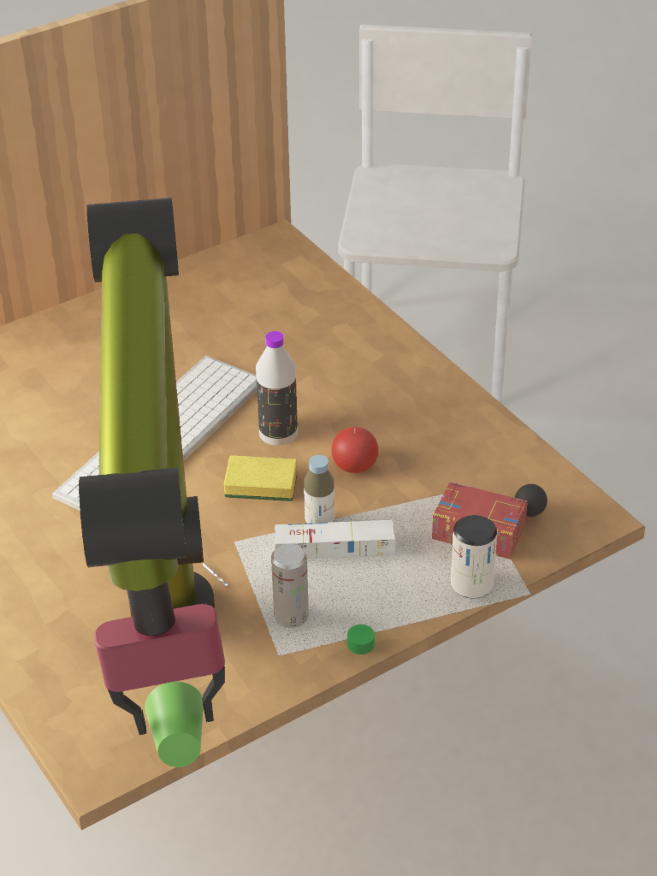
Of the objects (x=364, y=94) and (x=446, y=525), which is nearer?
(x=446, y=525)

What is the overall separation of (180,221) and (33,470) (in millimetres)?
662

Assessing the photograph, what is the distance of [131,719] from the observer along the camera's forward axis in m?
2.409

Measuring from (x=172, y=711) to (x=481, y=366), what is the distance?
2.637 meters

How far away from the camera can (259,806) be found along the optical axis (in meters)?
3.376

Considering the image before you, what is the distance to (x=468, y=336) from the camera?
454.2 cm

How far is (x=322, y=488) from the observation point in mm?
2629

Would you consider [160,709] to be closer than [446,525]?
Yes

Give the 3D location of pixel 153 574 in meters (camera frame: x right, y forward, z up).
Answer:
(-0.188, 1.800, -0.147)

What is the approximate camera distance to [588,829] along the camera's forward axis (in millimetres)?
3324

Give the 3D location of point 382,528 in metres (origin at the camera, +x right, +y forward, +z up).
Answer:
(0.086, 2.650, -0.143)

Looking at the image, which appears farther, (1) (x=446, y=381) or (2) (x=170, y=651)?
(1) (x=446, y=381)

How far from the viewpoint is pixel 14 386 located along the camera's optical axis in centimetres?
299.0

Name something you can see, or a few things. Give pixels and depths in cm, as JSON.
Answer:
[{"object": "ball", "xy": [533, 499], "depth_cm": 268.3}, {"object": "box", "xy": [340, 538], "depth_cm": 263.3}]

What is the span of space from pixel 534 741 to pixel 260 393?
1.129 metres

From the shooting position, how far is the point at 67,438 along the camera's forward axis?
2.881 metres

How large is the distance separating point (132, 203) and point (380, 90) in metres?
2.220

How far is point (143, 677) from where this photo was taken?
6.129 ft
